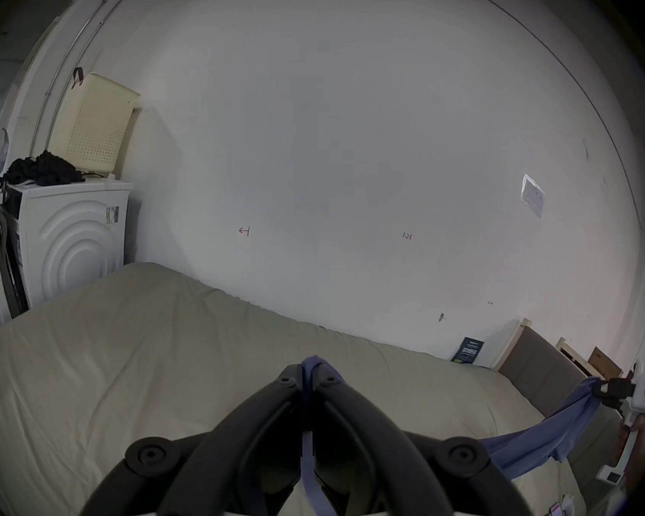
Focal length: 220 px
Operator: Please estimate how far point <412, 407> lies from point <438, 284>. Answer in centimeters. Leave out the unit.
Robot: 55.4
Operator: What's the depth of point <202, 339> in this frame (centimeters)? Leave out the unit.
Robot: 52.5
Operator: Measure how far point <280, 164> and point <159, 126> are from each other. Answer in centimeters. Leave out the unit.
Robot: 70.6
